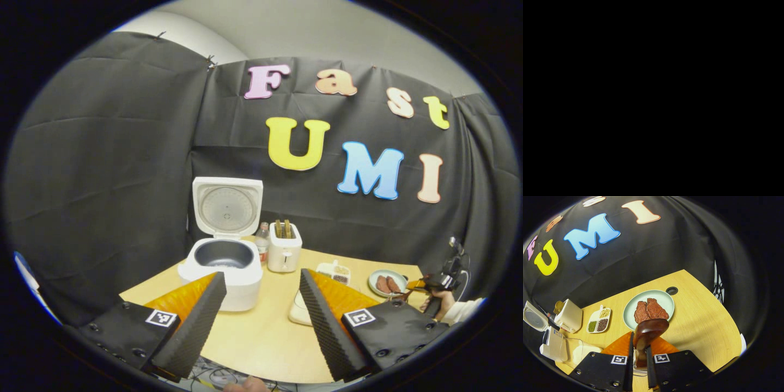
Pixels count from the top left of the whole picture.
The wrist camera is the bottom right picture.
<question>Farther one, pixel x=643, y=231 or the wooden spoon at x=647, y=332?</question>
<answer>Looks like pixel x=643, y=231.</answer>
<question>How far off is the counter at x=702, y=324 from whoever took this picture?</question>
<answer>21.6 cm or so.</answer>
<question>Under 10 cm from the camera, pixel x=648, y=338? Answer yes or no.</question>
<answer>yes</answer>
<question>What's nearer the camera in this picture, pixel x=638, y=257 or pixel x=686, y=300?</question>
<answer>Pixel x=686, y=300 is nearer.</answer>
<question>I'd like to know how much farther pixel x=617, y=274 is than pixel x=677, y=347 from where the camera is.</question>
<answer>33.8 cm.</answer>
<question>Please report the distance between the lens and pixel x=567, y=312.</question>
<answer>Close to 30.3 cm.</answer>
